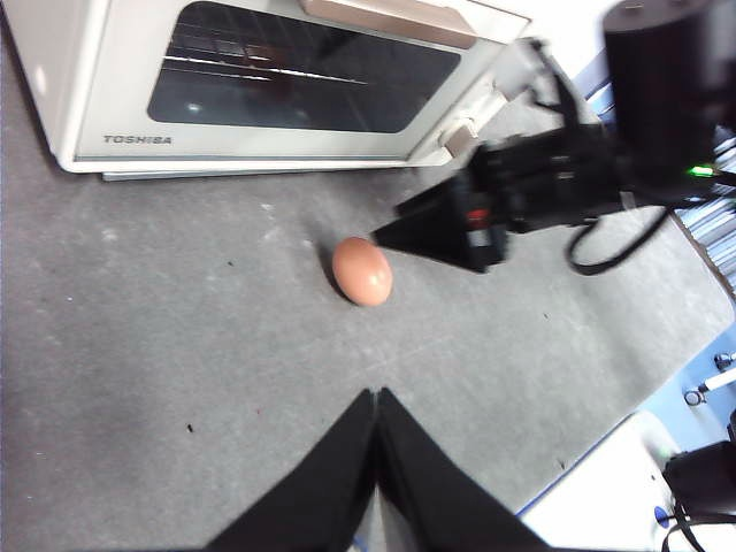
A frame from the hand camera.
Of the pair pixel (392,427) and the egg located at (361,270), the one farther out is the egg located at (361,270).
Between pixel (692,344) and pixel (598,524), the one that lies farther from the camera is pixel (692,344).
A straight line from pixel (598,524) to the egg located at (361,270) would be 29.8 centimeters long.
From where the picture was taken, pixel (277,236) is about 41.7 centimeters away.
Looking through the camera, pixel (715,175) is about 28.9 centimeters away.
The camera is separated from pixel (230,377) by 33.5 centimeters.
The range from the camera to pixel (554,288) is 60.7 centimeters.
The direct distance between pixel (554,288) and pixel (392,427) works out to 54.8 centimeters.
